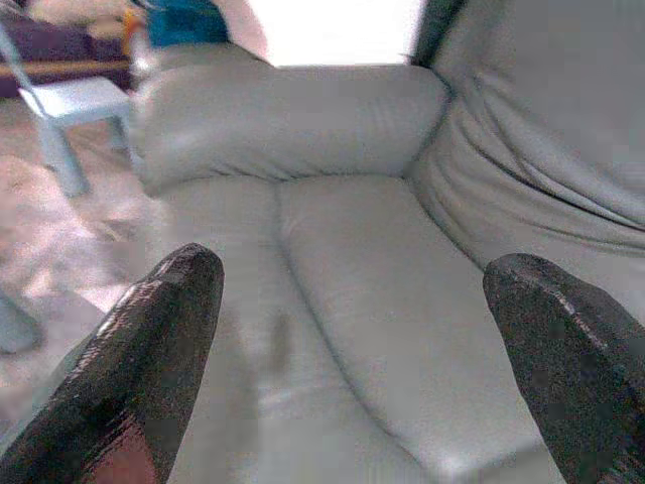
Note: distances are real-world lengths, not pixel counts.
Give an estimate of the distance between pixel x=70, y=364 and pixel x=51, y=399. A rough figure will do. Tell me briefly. About 6 millimetres.
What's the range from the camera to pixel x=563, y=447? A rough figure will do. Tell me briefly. That's 74 millimetres.
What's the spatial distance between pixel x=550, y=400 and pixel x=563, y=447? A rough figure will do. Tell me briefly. About 8 millimetres apart.
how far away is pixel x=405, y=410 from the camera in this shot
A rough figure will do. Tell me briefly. 444 millimetres.
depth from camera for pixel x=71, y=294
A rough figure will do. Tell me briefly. Looks like 1117 millimetres.
